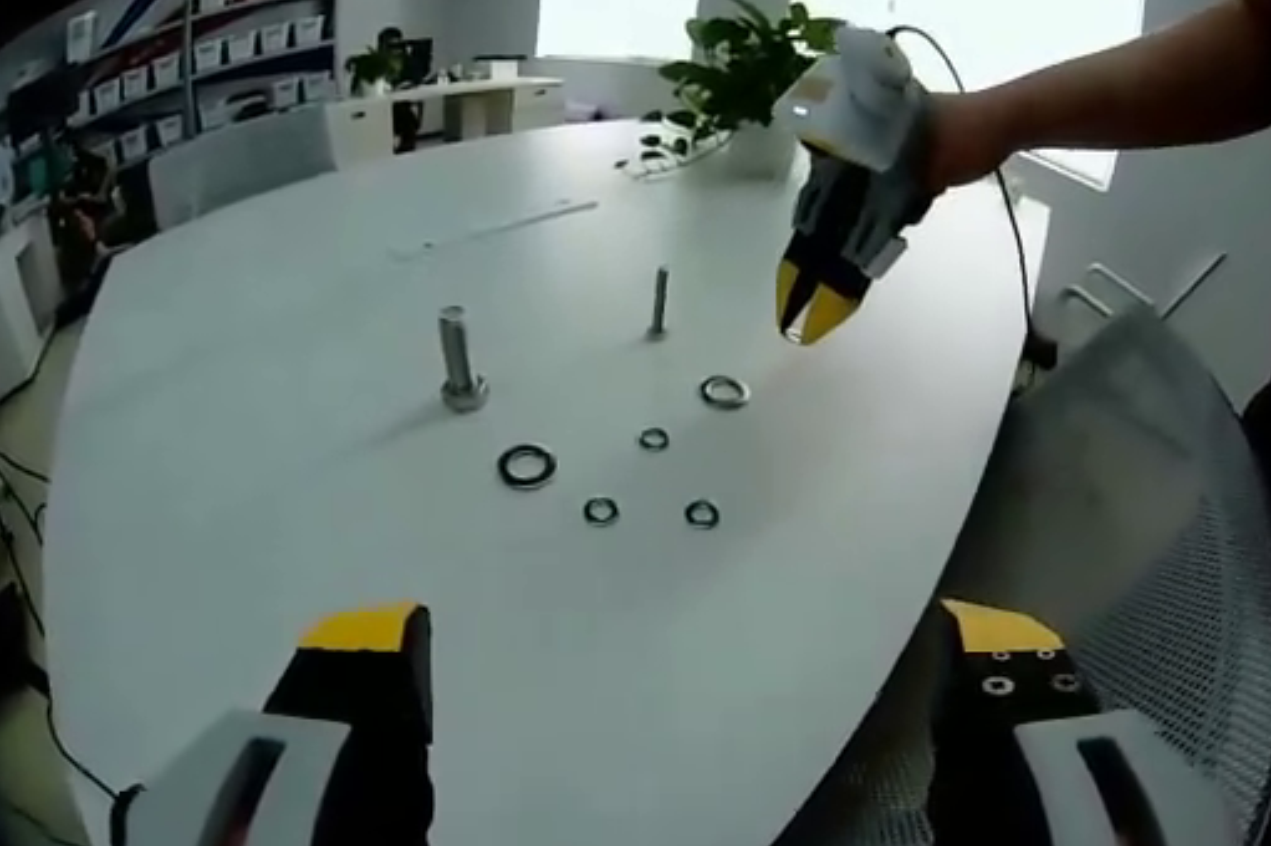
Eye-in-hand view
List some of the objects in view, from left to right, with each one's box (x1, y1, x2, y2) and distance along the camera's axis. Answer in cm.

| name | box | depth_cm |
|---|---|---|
| white storage bin | [271, 75, 301, 109] | 246.9 |
| white storage bin | [303, 72, 333, 102] | 264.1 |
| metal bolt | [440, 306, 488, 413] | 32.4 |
| metal washer | [699, 373, 751, 411] | 37.2 |

